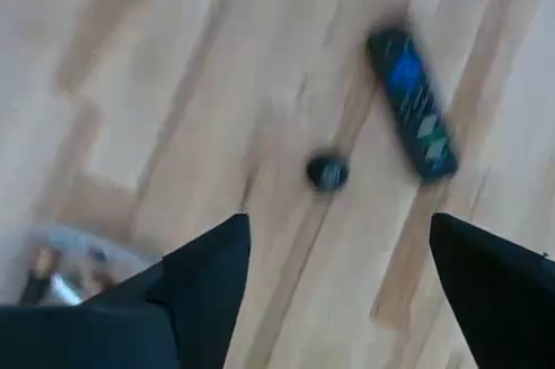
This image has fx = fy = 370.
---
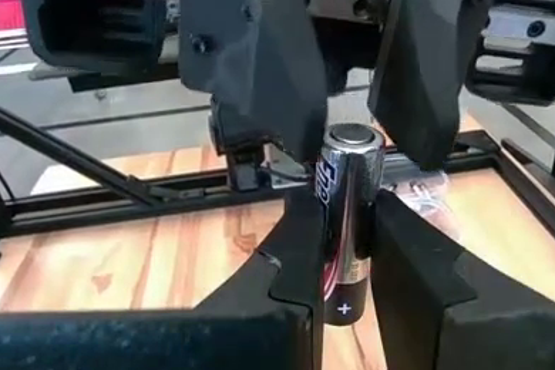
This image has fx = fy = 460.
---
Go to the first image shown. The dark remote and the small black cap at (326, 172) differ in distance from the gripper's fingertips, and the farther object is the dark remote.
